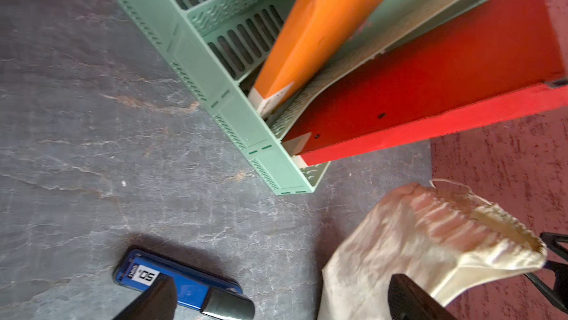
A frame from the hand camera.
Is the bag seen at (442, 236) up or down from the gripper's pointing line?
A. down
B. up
A
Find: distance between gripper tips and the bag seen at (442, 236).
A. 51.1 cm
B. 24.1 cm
B
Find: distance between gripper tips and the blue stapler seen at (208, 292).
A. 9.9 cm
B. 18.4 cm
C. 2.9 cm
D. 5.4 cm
B
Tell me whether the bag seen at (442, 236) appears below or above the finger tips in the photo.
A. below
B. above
B
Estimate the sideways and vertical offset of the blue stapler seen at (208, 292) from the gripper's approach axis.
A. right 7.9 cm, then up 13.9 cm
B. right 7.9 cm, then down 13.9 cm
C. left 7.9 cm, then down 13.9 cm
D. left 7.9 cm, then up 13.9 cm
C
